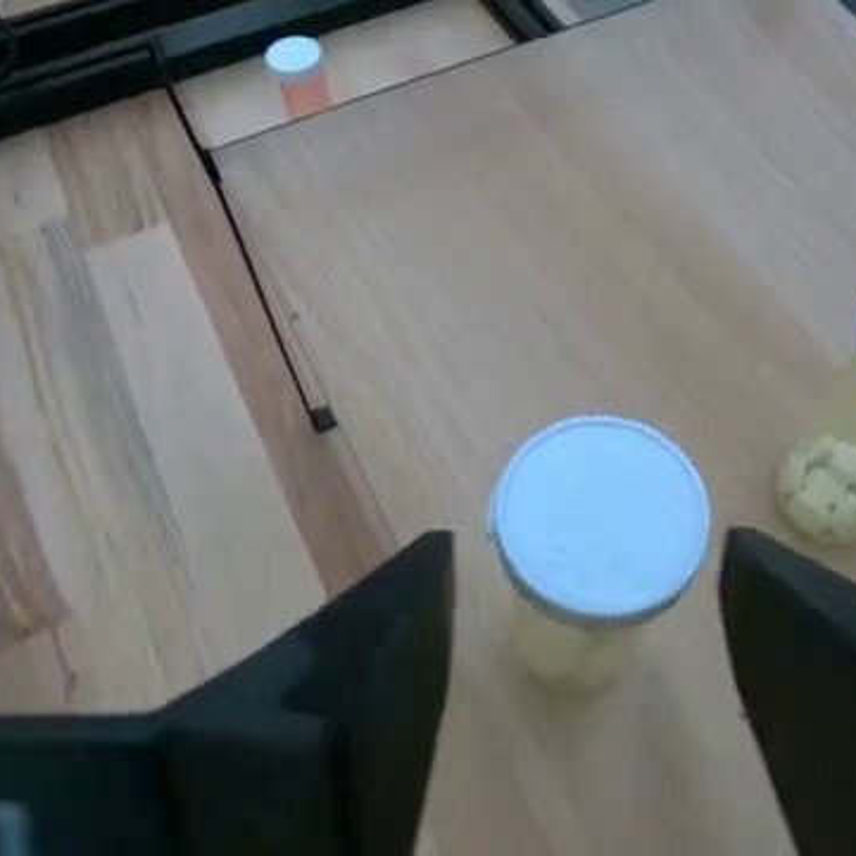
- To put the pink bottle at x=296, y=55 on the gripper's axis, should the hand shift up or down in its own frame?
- up
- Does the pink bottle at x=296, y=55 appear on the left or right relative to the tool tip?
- left
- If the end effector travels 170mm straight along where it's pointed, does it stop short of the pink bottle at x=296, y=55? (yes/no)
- yes
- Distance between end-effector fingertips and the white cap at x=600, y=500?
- 0.7in
